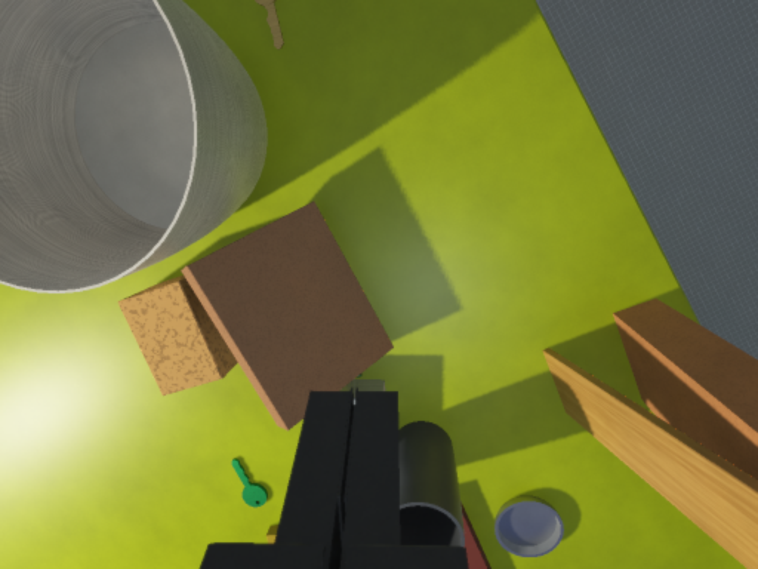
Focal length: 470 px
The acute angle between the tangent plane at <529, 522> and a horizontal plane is 0°.
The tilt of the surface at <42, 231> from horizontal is 85°.
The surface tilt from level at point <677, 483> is 77°.
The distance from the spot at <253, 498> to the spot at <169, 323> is 18.6 cm.
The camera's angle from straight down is 16°.
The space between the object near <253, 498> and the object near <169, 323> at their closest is 8.8 cm.
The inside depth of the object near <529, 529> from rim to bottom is 0.8 cm.
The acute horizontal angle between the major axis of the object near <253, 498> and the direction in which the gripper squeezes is 74°.
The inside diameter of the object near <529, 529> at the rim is 5.0 cm.
